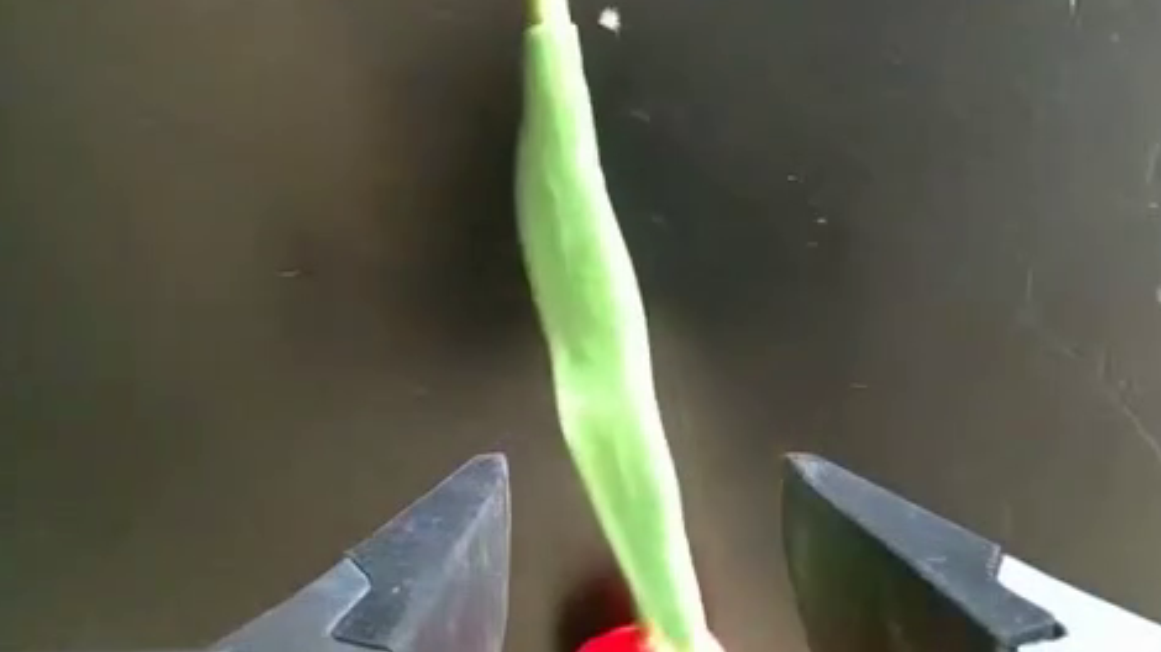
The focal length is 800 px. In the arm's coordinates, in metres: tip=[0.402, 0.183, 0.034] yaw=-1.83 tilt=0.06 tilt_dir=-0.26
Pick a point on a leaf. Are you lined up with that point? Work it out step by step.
Leaf: pixel (608, 376)
Where the gripper would land: (652, 431)
Gap right in the picture ~ -0.008 m
Gap up in the picture ~ 0.009 m
Picture right, in the arm's axes = (cos(yaw), sin(yaw)) = (cos(-1.83), sin(-1.83)) = (-0.256, -0.967)
Picture up, in the arm's axes = (-sin(yaw), cos(yaw)) = (0.967, -0.256)
Move = gap right * picture right + gap up * picture up = -0.008 * (-0.256, -0.967) + 0.009 * (0.967, -0.256) = (0.011, 0.005) m
New position = tip + move = (0.402, 0.183) + (0.011, 0.005) = (0.413, 0.188) m
Distance to move = sqrt(0.011**2 + 0.005**2) = 0.012 m
Lined up (within 0.02 m)? 0.012 < 0.02, so yes
